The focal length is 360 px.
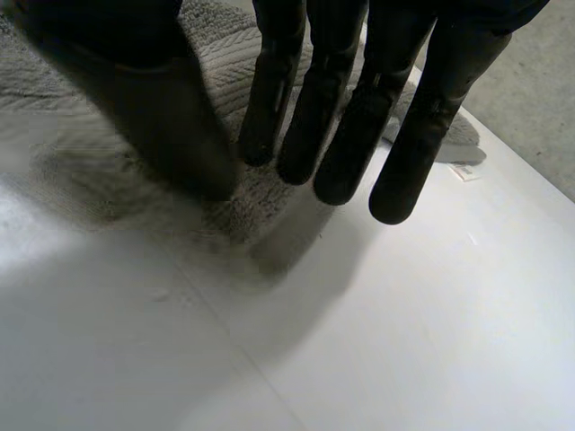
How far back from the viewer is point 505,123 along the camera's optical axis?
0.51 meters

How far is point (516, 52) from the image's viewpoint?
0.47 meters

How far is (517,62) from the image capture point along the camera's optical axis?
47.7cm

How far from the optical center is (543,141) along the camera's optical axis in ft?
1.60

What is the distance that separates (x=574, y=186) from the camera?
19.04 inches

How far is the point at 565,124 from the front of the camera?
468 mm

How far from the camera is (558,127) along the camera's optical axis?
0.47 m

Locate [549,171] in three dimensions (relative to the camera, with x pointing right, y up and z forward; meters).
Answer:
(0.374, 0.057, 0.494)

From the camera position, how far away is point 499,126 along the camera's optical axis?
0.51 metres

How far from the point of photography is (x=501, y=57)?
1.593 feet
